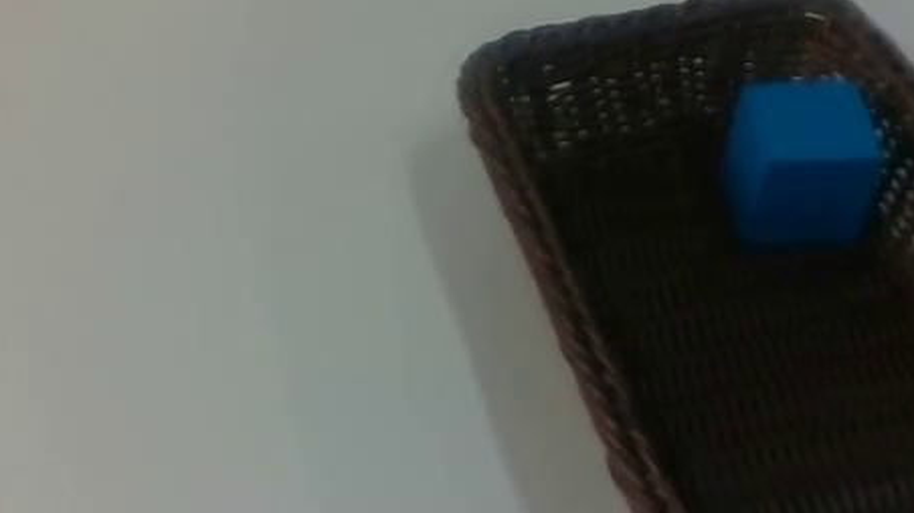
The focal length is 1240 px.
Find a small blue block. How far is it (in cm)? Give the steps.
Position in the image: (801, 158)
Opposite edges: (803, 81), (803, 243)
Size in pixels = 243 - 81 = 162 px
True size ≈ 6.8 cm
Distance from the camera = focal length · true size / size in pixels = 1240 · 6.8 / 162 = 52.0 cm
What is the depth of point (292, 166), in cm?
60.0
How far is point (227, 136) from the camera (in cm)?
61.6
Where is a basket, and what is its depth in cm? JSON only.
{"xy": [892, 406], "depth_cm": 48.6}
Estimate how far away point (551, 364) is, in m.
0.515
